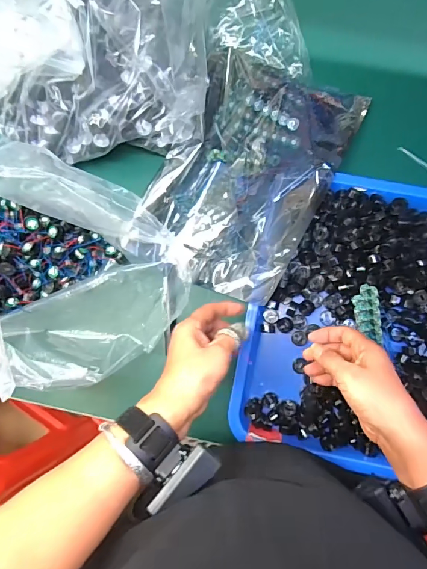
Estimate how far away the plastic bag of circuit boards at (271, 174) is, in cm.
50.2
